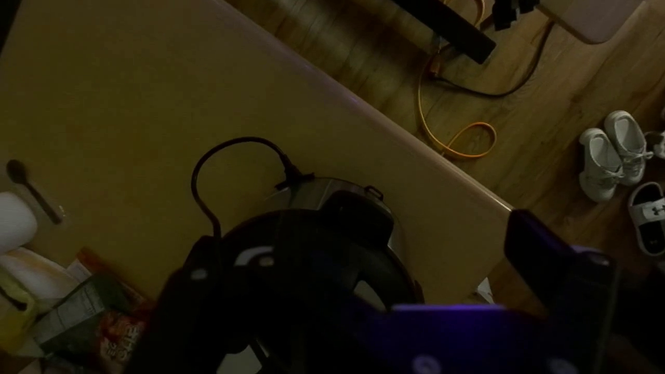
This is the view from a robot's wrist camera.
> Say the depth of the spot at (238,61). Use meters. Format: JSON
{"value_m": 0.612}
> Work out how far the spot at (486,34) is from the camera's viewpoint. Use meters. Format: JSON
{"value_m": 1.288}
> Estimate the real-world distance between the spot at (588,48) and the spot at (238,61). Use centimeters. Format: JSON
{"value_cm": 123.0}
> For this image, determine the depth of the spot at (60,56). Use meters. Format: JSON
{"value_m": 0.639}
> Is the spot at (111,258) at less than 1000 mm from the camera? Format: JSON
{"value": true}
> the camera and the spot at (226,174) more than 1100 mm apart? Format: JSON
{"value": false}
